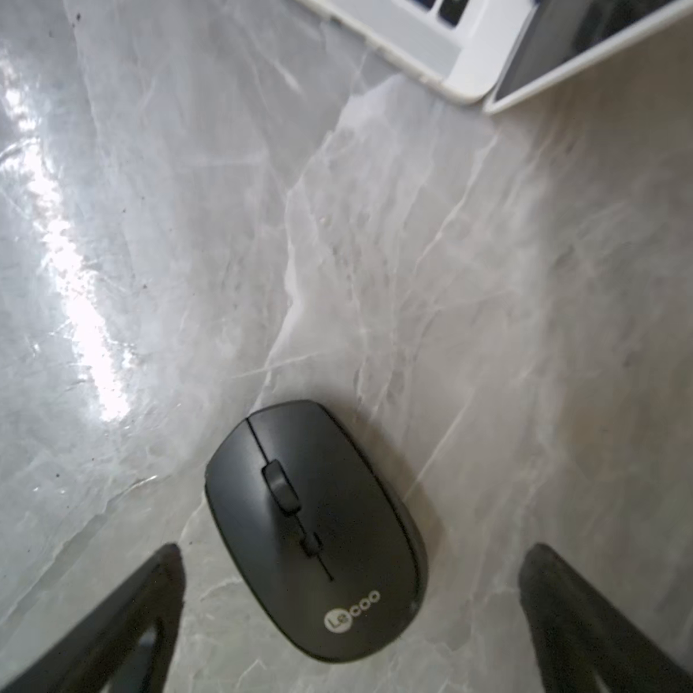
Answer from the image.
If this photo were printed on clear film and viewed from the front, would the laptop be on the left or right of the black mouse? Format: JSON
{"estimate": "right"}
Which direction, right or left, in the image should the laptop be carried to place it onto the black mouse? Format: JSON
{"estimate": "left"}
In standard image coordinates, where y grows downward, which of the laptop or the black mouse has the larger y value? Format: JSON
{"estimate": "the black mouse"}
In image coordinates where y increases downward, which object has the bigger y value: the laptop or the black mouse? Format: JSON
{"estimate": "the black mouse"}
